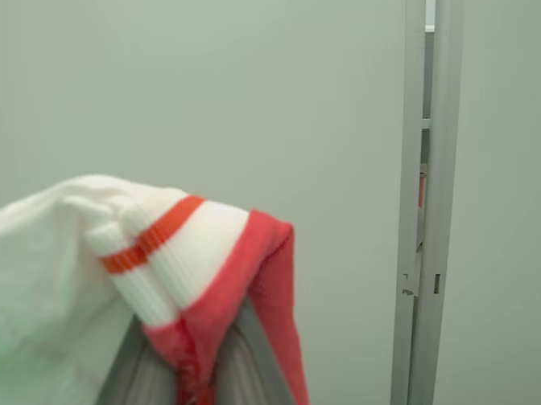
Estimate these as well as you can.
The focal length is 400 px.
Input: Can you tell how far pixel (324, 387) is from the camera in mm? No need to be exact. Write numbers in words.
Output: Seven hundred twenty-five millimetres
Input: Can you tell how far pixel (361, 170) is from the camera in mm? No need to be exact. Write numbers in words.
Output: Six hundred eighty-three millimetres
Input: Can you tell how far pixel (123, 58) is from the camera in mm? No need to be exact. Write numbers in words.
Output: Six hundred thirteen millimetres
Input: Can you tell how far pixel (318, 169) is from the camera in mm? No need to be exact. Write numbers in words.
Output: Six hundred seventy-five millimetres
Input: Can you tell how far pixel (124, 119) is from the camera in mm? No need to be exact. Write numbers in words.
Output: Six hundred twenty-six millimetres
